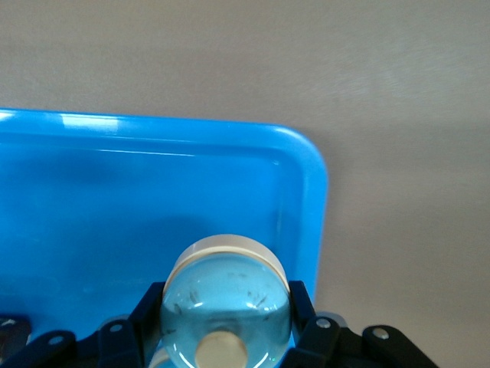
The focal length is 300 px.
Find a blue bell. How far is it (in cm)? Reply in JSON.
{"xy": [226, 299], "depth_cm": 11.6}
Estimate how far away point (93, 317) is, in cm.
23.3
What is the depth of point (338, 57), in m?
0.20
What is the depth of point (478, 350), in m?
0.24
